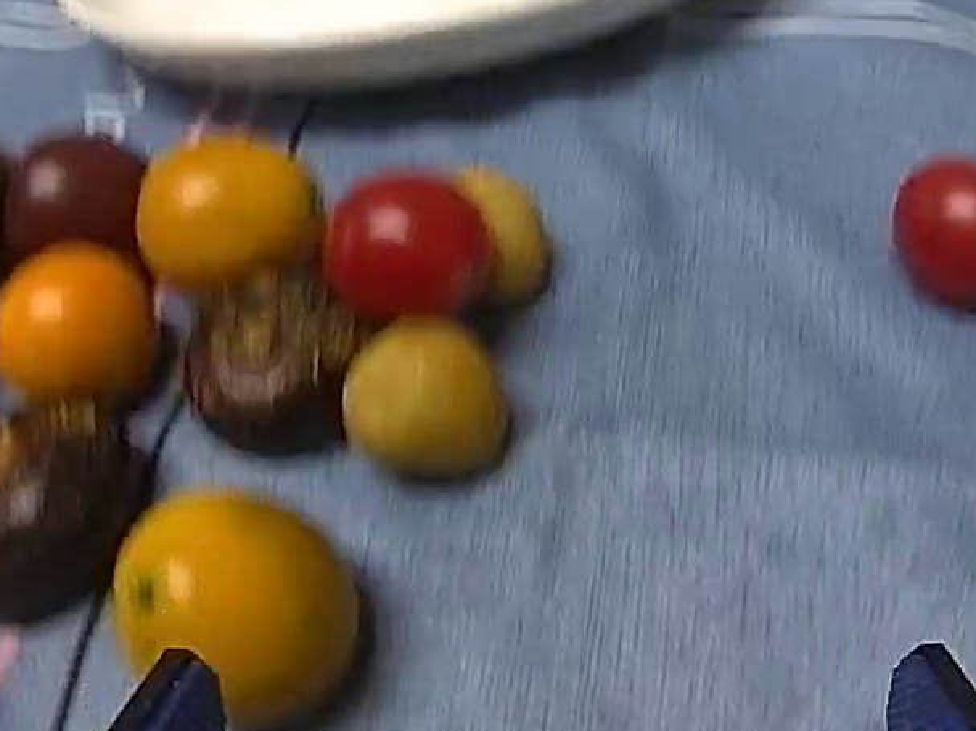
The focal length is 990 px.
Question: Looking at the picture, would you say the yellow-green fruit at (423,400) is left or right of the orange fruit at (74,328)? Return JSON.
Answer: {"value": "right"}

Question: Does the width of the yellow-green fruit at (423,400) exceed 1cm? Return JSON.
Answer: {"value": true}

